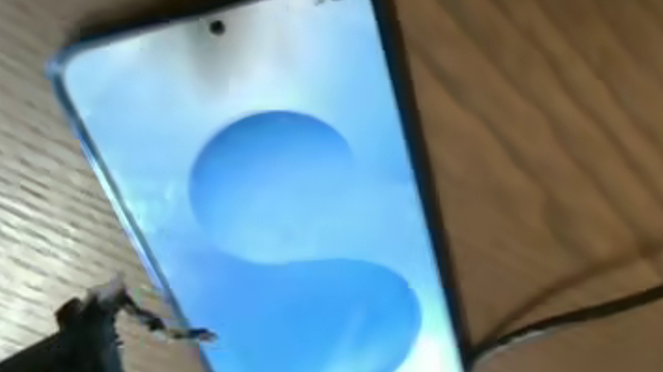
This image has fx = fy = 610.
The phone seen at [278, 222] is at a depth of 0.167 m.
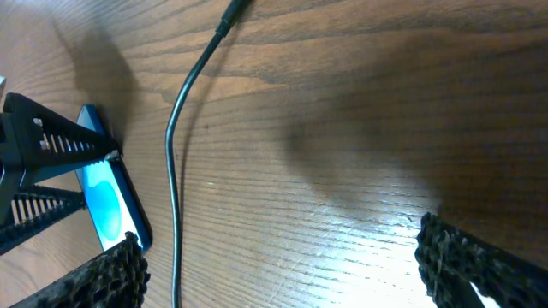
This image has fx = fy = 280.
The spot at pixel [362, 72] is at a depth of 0.117 m.
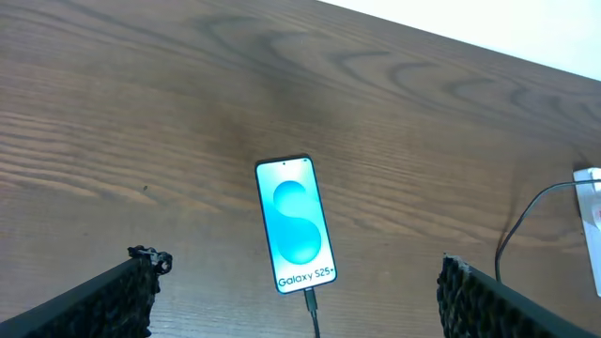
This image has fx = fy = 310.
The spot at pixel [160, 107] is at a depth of 0.380 m.
